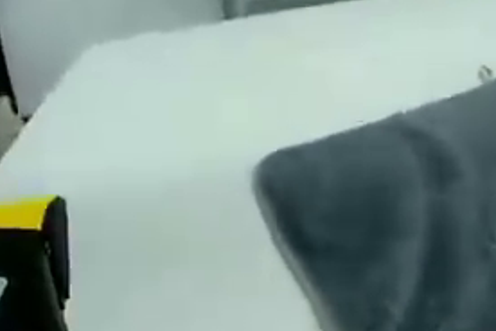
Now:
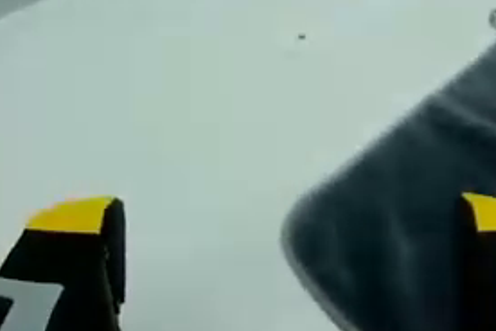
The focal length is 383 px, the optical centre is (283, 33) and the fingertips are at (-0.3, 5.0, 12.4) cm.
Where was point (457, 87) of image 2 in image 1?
[424, 108]
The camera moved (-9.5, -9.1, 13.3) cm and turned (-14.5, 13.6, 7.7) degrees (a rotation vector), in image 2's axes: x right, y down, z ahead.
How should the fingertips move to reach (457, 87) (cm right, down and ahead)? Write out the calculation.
In image 1: (424, 108)
Lens distortion: large, but it mostly cancels out here
With the camera's turn undone = (424, 108) rotated by (14.5, -13.6, -7.7) degrees = (328, -4)
Disparity in x = 328 - 457 = -129 px
Pixels from centre = 328 - 283 = 45 px
Depth = (focal length * move right - pixels from centre * move ahead) / disparity = (383 * (-9.5) - 45 * 13.3) / (-129) = (-3638.5 - 598.5) / (-129) = -4237 / (-129) = 32.8 cm
Right of the camera ~ 16.2 cm
Down from the camera ~ 5.0 cm
Offset = (right, down, depth) - fingertips = (16.2, 5.0, 32.8) - (-0.3, 5.0, 12.4) = (16.5, 0.0, 20.4) cm
If I closed now, would that point be between the fingertips? no
